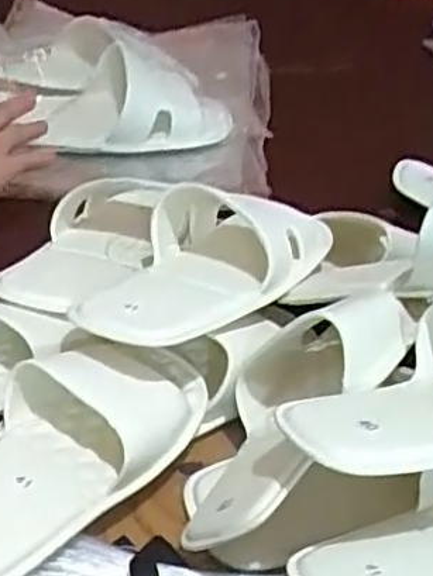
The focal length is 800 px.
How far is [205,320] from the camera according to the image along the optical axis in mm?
512

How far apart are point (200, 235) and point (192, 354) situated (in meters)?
0.12

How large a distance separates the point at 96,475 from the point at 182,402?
77 mm

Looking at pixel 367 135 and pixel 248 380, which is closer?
pixel 248 380

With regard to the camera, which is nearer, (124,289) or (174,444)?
(174,444)

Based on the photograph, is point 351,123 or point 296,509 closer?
point 296,509

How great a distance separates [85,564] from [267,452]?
0.12 meters

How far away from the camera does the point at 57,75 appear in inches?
34.93

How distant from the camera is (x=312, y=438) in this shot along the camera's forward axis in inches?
15.43

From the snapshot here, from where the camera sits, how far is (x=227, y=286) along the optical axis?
57.5 centimetres

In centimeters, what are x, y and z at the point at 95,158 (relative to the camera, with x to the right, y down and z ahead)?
(-12.4, -12.8, 83.3)

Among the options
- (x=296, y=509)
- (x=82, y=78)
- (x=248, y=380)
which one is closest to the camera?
(x=296, y=509)

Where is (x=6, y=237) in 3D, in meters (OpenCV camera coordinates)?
(-0.172, -0.041, 0.658)

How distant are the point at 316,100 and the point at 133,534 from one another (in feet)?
3.23

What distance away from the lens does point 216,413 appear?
53.1cm

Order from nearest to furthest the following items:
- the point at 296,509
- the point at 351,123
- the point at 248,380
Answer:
1. the point at 296,509
2. the point at 248,380
3. the point at 351,123

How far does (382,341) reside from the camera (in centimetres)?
49.9

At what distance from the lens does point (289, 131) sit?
4.373 ft

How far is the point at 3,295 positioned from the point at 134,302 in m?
0.10

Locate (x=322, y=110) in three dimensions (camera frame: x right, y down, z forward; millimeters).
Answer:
(163, -272, 1349)

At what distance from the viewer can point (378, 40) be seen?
133.4 centimetres

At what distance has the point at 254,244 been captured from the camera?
27.62 inches

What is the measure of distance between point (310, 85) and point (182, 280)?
2.658 feet
